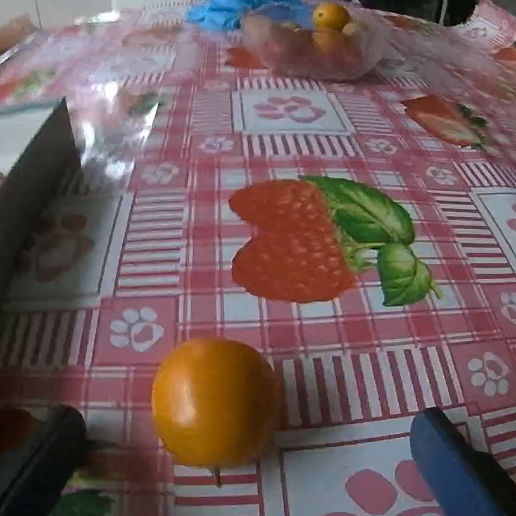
[request] From this view, does the orange at 216,394 appear wider than 16 mm? (Y/N)
[reply] Y.
[request] If a person carried the blue cloth at 220,11 to the orange at 216,394, would they be moving it farther from the camera or closer to the camera?
[reply] Closer.
[request] For the orange at 216,394 to reach the blue cloth at 220,11, which vertical direction in the image does it need to move?
[reply] Up.
